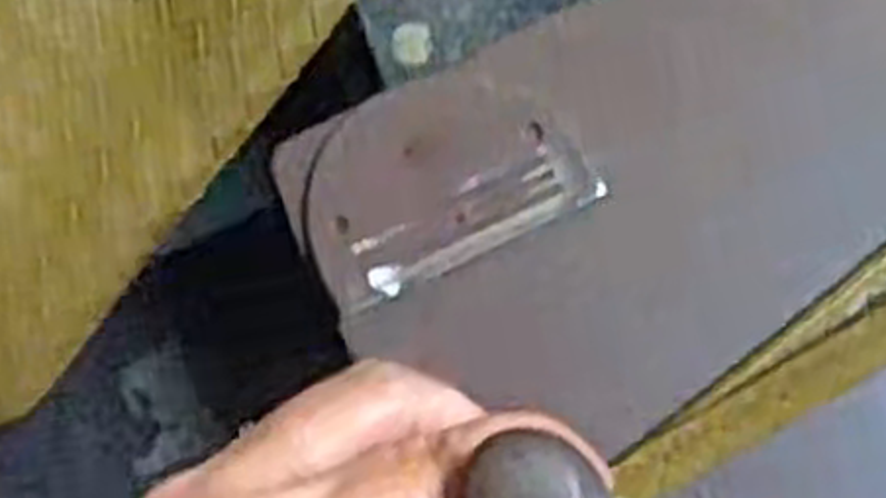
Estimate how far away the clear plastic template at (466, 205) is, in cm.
33.3
